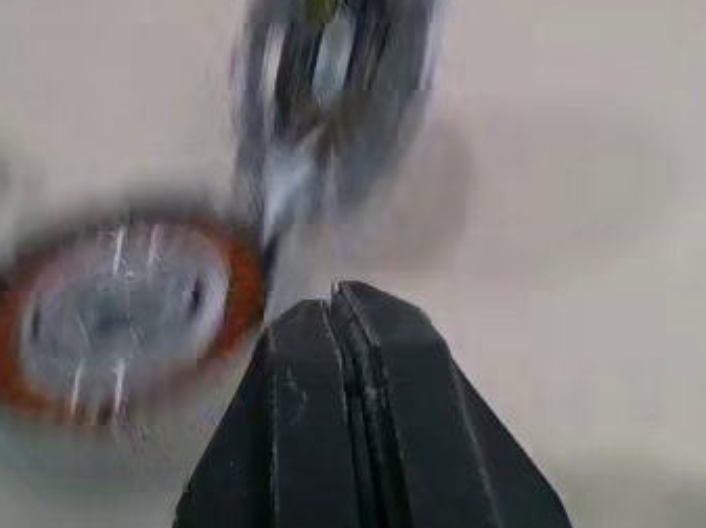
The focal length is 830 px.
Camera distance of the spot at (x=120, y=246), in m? 0.225 metres
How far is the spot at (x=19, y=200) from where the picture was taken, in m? 0.284 metres
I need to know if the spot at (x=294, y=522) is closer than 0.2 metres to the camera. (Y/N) Y
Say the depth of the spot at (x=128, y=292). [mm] 217 millimetres
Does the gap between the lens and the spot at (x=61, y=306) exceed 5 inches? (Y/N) Y
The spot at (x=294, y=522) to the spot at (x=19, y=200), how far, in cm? 25.3 centimetres
